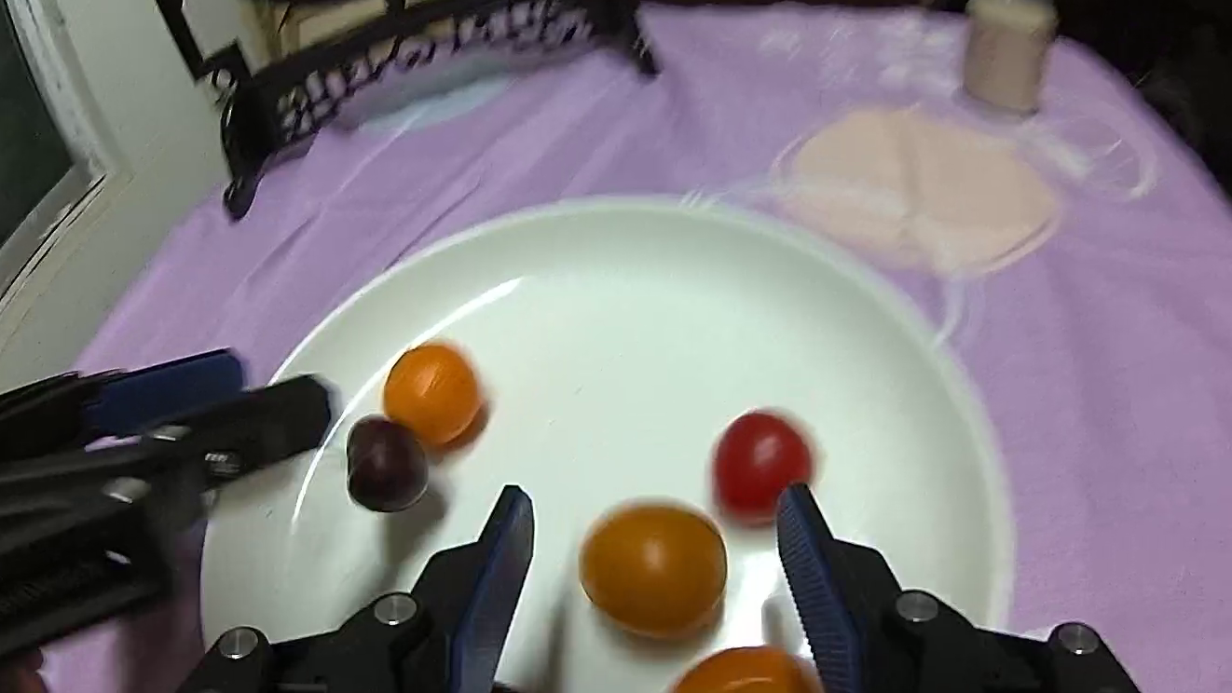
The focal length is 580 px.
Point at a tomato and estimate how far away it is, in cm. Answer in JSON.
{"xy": [761, 458], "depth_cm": 15.1}
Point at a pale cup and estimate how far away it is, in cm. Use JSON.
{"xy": [1008, 42], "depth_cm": 28.6}
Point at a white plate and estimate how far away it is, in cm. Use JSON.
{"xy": [631, 265], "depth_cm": 22.9}
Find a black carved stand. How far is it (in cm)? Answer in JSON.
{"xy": [389, 51], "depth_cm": 40.2}
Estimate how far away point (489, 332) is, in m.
0.226
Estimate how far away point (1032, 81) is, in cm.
30.1
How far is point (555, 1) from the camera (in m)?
0.415
